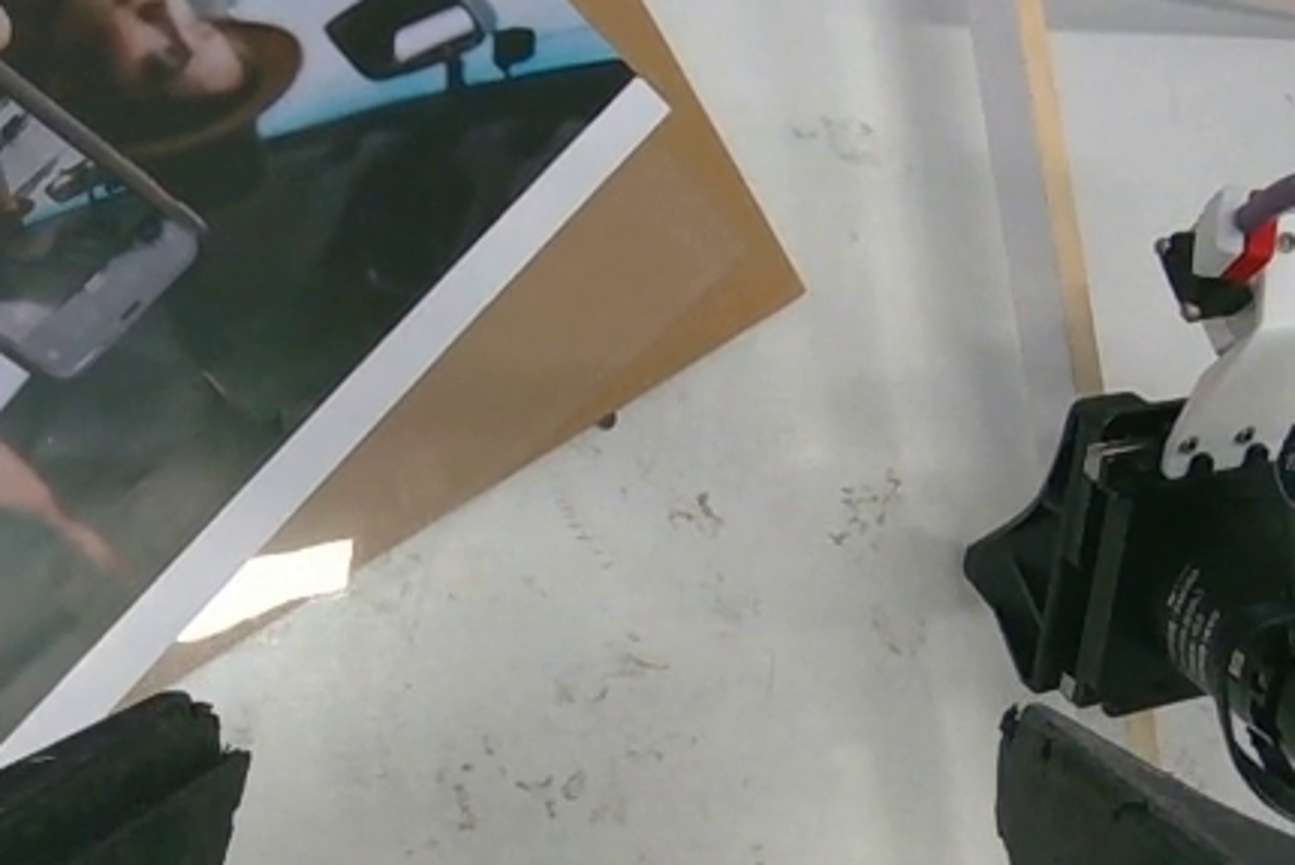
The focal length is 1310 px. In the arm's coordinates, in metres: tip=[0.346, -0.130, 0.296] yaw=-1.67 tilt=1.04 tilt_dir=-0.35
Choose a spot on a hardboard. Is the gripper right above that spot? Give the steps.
Hardboard: pixel (661, 272)
Spot straight below the gripper: (287, 713)
Gap right in the picture ≈ 0.122 m
Gap up in the picture ≈ 0.158 m
Picture right, in the arm's axes = (cos(yaw), sin(yaw)) = (cos(-1.67), sin(-1.67)) = (-0.099, -0.995)
Picture up, in the arm's axes = (-sin(yaw), cos(yaw)) = (0.995, -0.099)
Move = gap right × picture right + gap up × picture up = 0.122 × (-0.099, -0.995) + 0.158 × (0.995, -0.099) = (0.145, -0.137) m
New position = tip + move = (0.346, -0.130) + (0.145, -0.137) = (0.491, -0.267) m
Distance to move = √(0.145² + (-0.137)²) = 0.199 m
Lined up (within 0.02 m)? 0.199 ≥ 0.02, so no
